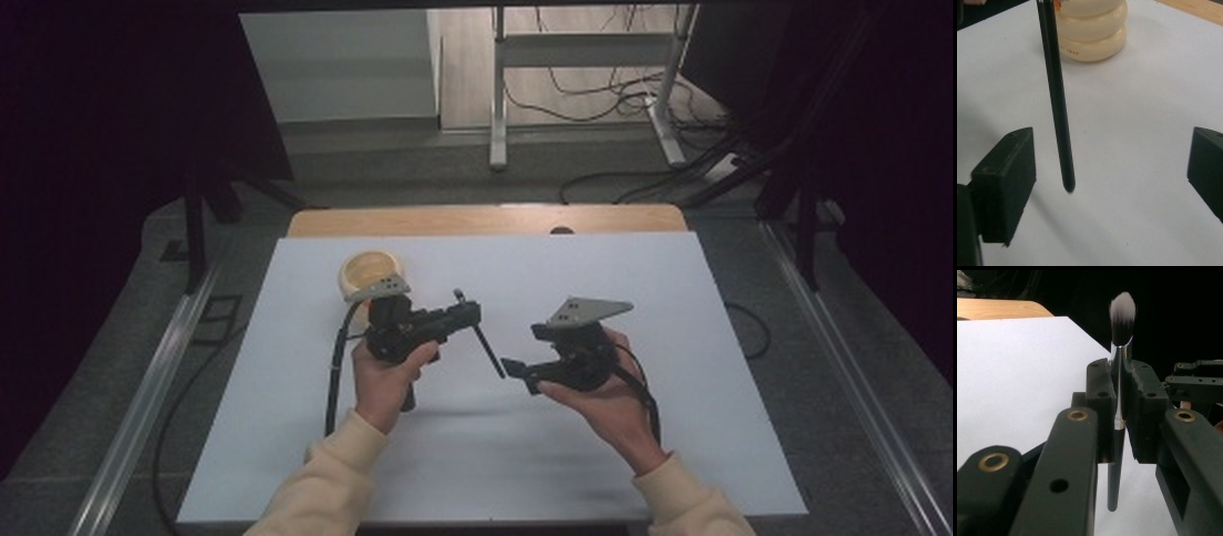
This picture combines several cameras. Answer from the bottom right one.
How much distance separates the camera from the surface at x=977, y=300? Measure in inches. Answer in a sentence.
That's 19.5 inches.

how far away is the surface at x=1046, y=429 from the camera in this shot
Measure in inches. Tell me briefly.
Maybe 11.9 inches.

Can you tell if the surface at x=1077, y=342 is closer to the camera than the makeup brush at x=1121, y=311?
no

